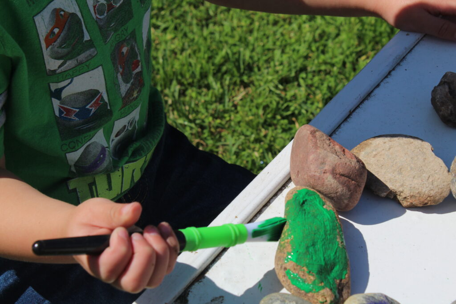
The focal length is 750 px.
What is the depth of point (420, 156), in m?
0.63
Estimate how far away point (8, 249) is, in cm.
55.9
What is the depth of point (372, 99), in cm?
71.1
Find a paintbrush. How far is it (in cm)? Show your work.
Pixel: (183, 237)
Edges: (32, 248), (282, 229)
Size in pixels = sqrt((282 - 32)**2 + (248 - 229)**2) = 251 px
Actual size ~ 17.4 cm
Depth = focal length * actual size / size in pixels = 750 * 17.4 / 251 = 52.0 cm
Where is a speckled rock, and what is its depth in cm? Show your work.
Pixel: (404, 169)
Edges: (357, 146), (448, 193)
Size in pixels = sqrt((448 - 357)**2 + (193 - 146)**2) = 102 px
Actual size ~ 8.6 cm
Depth = focal length * actual size / size in pixels = 750 * 8.6 / 102 = 63.2 cm
